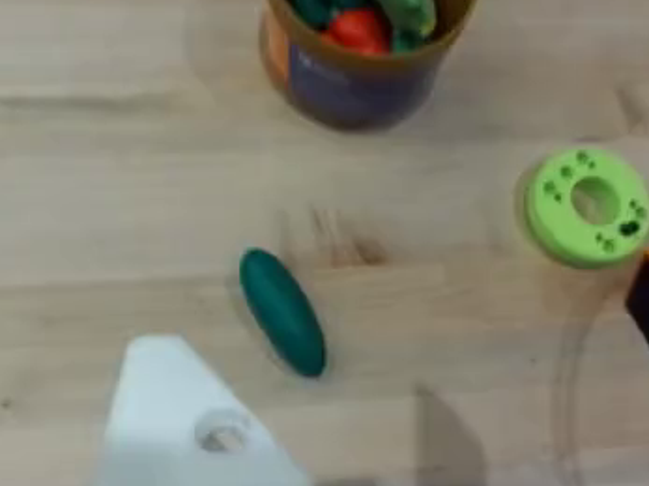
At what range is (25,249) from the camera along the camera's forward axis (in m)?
0.460

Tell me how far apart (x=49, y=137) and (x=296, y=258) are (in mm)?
204

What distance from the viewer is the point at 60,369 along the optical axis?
425 mm

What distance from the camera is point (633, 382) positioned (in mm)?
479

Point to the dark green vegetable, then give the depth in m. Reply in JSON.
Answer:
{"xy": [283, 314], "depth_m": 0.420}

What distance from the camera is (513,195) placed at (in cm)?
54.1

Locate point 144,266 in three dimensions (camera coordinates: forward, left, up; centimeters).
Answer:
(46.9, 12.5, -1.6)

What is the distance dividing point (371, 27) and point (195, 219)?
0.587 feet

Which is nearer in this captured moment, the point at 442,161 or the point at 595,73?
the point at 442,161

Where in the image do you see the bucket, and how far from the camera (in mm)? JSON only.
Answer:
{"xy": [367, 25], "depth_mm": 453}

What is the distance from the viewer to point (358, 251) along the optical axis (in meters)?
0.498

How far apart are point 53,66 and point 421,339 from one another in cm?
35.0

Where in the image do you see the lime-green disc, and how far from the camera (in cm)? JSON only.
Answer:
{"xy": [590, 206], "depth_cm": 53.4}

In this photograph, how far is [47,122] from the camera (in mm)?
510

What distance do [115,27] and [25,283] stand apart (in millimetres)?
232

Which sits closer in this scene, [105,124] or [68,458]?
[68,458]

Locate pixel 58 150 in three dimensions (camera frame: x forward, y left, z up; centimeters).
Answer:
(50.0, 19.5, 6.8)

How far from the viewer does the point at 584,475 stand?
1.450 ft

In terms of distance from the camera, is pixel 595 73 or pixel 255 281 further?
pixel 595 73

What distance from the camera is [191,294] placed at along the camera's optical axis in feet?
1.522

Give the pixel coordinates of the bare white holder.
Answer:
(189, 473)
